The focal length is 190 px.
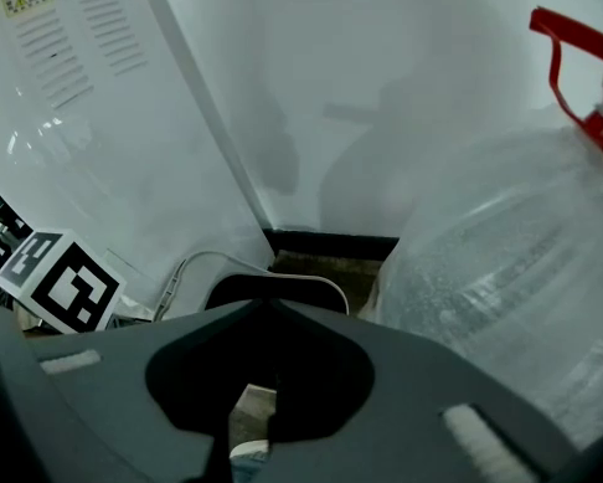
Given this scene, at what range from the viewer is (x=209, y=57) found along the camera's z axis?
0.551ft

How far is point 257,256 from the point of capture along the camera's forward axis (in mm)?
470

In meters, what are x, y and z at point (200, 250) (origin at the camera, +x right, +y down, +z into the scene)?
(-0.170, 0.019, 0.292)

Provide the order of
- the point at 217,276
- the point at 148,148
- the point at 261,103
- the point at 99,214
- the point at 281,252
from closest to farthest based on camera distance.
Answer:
1. the point at 99,214
2. the point at 148,148
3. the point at 261,103
4. the point at 217,276
5. the point at 281,252

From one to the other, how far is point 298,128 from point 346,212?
0.200 m

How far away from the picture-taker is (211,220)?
0.301 metres

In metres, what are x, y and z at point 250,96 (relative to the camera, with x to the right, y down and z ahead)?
(-0.071, -0.214, 0.219)

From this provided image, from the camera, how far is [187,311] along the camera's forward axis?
27.3 cm

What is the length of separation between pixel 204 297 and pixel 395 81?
43.4cm

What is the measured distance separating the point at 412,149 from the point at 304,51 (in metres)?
0.202

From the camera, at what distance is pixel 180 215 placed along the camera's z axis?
0.789ft

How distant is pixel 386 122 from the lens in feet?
0.718

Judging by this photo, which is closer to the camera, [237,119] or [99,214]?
[99,214]

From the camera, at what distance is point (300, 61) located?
0.559 feet

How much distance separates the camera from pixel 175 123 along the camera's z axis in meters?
0.185

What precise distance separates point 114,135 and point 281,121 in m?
0.227

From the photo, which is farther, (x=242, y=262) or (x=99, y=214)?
(x=242, y=262)
